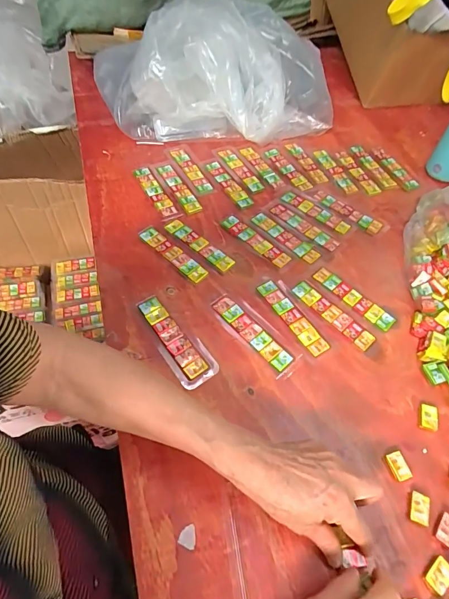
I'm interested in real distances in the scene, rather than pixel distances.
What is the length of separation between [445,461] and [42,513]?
15.24 inches

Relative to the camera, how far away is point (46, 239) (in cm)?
80.4

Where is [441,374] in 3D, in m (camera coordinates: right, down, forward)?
(0.257, 0.089, 0.432)

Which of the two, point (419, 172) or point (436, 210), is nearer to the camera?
point (436, 210)

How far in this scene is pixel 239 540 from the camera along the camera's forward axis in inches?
13.12

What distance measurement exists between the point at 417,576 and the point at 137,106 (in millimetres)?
735

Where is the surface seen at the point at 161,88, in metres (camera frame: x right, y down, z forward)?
(-0.104, -0.348, 0.599)

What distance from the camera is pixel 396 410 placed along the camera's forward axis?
0.413 m

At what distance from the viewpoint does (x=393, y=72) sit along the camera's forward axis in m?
0.726

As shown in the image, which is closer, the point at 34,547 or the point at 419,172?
the point at 34,547

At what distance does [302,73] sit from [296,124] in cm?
8.3

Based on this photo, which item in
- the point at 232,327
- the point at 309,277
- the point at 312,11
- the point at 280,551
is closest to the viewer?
the point at 280,551

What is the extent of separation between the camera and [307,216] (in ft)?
1.892

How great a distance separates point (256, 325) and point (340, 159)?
0.402 m

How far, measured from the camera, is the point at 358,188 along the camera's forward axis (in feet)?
2.058

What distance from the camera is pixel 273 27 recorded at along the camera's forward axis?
67.6 centimetres

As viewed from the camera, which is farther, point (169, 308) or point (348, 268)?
point (348, 268)

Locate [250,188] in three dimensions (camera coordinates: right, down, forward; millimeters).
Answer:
(43, -187, 613)

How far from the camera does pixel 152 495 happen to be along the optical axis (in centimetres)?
35.0

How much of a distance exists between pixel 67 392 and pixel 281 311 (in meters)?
0.266

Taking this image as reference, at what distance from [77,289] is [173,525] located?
603 millimetres

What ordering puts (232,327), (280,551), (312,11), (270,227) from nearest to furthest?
(280,551) → (232,327) → (270,227) → (312,11)

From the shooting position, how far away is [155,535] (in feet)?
1.093
